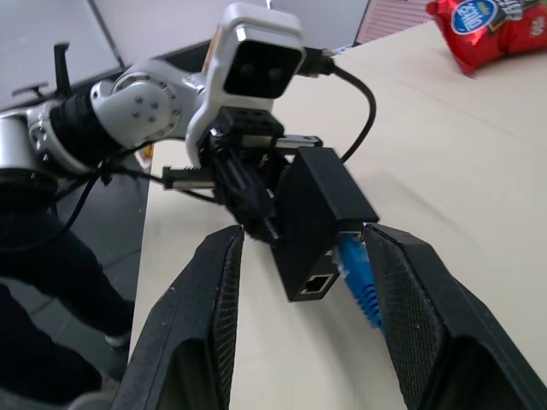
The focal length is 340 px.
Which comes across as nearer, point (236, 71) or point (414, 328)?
point (414, 328)

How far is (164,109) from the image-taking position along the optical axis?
0.258 m

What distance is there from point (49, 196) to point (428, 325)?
294 mm

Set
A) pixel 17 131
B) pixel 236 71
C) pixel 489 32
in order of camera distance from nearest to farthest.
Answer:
pixel 236 71 → pixel 17 131 → pixel 489 32

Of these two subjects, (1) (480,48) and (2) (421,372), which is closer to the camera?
(2) (421,372)

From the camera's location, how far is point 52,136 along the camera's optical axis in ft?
0.830

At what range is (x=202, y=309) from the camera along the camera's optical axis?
0.063 m

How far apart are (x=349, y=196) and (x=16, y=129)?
10.39 inches

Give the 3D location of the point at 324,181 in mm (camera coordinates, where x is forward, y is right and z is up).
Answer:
(140, 22, 10)

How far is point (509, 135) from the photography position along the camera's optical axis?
0.332 metres

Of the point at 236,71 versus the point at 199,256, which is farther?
the point at 236,71

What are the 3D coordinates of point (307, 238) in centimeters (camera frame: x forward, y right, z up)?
(14.4, 1.6, -1.4)

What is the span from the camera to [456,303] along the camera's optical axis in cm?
6.3

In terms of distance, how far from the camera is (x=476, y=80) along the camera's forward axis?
1.396ft

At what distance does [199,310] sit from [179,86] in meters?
0.228

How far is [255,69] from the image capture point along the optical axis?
0.183m

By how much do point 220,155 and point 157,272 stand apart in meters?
0.152

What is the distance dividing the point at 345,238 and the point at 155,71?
20.3 centimetres

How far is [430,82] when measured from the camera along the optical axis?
45.1cm

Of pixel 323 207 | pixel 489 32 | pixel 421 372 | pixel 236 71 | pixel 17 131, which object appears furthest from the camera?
pixel 489 32

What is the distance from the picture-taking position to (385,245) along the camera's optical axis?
0.278ft

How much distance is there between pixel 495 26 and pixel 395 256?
499 mm

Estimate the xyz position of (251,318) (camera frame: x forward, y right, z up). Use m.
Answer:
(0.236, -0.013, -0.079)
